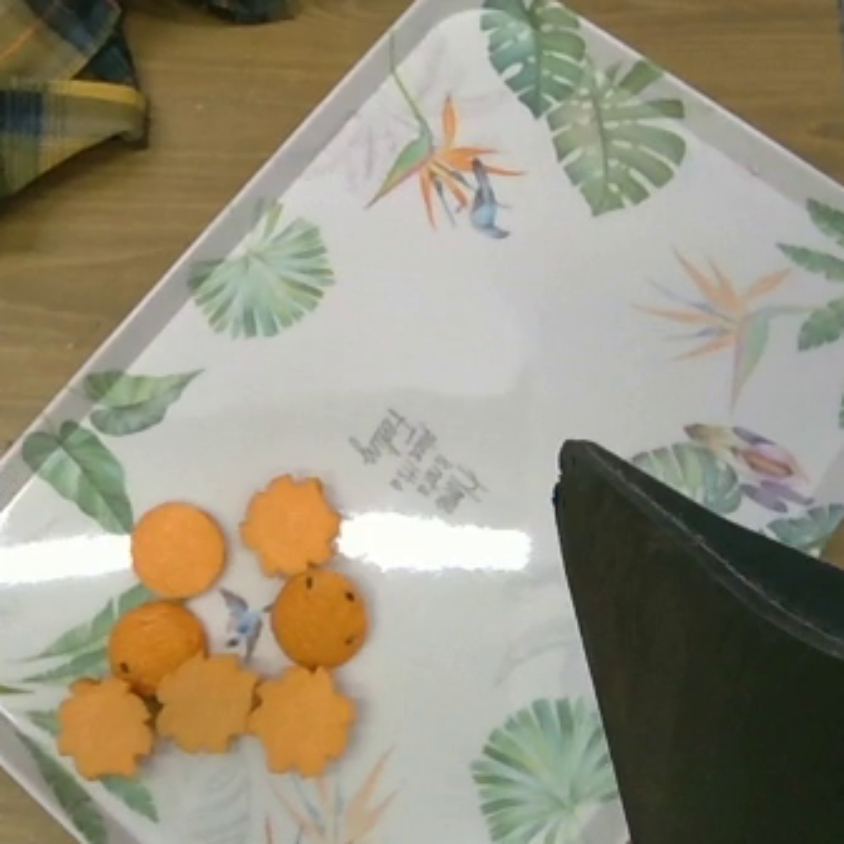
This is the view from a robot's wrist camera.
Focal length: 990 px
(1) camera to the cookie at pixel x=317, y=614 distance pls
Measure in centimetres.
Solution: Approximately 42.3 centimetres
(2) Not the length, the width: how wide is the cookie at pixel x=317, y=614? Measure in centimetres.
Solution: Approximately 4.1 centimetres
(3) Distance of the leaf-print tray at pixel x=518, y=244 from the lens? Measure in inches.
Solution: Approximately 19.1 inches
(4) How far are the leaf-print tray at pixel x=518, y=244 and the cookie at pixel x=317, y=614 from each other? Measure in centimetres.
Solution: Approximately 20.1 centimetres
